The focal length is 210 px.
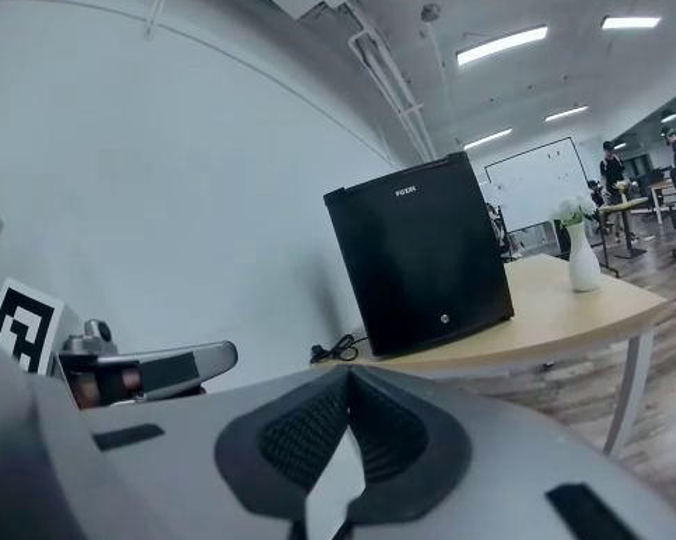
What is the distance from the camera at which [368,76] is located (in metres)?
2.331

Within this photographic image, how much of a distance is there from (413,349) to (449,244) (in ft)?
1.029

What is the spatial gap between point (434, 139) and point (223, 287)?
516.3cm

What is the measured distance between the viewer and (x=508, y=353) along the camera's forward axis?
384mm

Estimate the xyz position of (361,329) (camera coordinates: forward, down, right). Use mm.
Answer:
(928, 268, 106)

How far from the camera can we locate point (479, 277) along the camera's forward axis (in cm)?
49.0

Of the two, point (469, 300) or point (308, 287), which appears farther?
point (308, 287)

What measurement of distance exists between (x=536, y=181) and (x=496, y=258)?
8.647ft

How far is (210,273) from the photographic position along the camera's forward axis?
20.79 inches

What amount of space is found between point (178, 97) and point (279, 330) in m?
0.875

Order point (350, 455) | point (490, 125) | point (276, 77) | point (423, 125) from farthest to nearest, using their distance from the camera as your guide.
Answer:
1. point (490, 125)
2. point (423, 125)
3. point (276, 77)
4. point (350, 455)

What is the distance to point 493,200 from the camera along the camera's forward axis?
220.9 centimetres

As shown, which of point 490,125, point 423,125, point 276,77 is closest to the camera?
point 276,77

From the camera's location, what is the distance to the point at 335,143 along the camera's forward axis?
1.389 m

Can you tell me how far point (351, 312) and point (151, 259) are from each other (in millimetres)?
817

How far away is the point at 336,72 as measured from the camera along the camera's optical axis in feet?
6.461

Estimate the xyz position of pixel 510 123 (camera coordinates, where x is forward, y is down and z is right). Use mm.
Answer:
(3357, -3353, 3924)

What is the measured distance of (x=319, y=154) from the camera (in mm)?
1167

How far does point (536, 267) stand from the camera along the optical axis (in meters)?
0.811

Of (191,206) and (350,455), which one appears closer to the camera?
(191,206)

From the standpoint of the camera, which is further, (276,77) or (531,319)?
(276,77)

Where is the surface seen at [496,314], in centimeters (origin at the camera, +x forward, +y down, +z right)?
(48.7, 12.4, 43.0)

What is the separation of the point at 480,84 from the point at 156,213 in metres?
5.099
